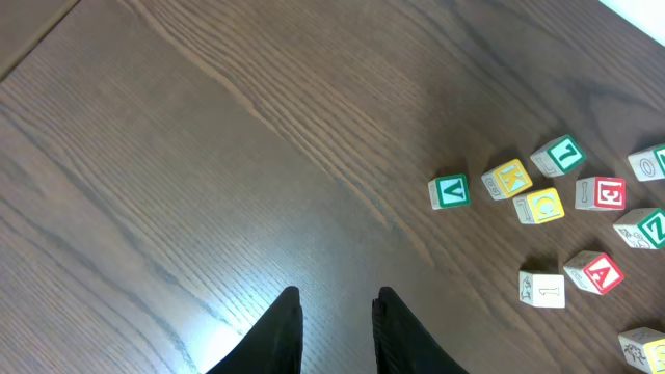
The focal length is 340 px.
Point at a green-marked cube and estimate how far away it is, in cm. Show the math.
Location: (449, 187)
Edges: (447, 177), (451, 207)
Size in the image = √((451 - 447)² + (207 - 177)²) = 30 px
Physical size ≈ 2.9 cm
Depth = focal length × physical size / size in the image = 340 × 2.9 / 30 = 32.9 cm
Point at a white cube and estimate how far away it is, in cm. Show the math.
Location: (541, 286)
Edges: (541, 307), (543, 274)
Size in the image = √((543 - 541)² + (307 - 274)²) = 33 px
Physical size ≈ 3.1 cm
Depth = focal length × physical size / size in the image = 340 × 3.1 / 33 = 31.9 cm
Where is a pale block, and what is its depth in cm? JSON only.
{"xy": [647, 160], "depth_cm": 33.7}
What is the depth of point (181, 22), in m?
0.394
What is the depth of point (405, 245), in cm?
35.6
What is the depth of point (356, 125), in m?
0.372
